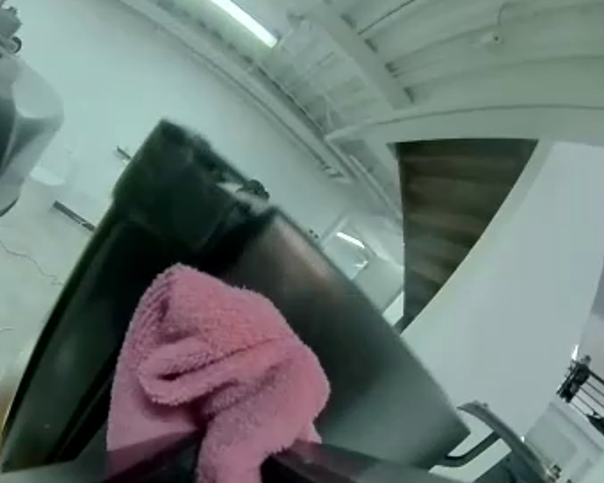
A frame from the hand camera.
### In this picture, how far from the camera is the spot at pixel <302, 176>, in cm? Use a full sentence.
Relative to the camera, the spot at pixel <302, 176> sits at a depth of 365.5 centimeters.

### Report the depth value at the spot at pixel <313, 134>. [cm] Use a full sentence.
In this image, the depth of the spot at pixel <313, 134> is roughly 316.5 centimeters.

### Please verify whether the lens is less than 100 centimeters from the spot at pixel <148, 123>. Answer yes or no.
no

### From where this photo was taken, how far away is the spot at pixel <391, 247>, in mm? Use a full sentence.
The z-distance from the camera to the spot at pixel <391, 247> is 4290 millimeters.

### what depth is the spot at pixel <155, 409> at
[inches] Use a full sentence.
The camera is separated from the spot at pixel <155, 409> by 2.9 inches.

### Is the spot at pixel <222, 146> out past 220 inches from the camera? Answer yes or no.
no

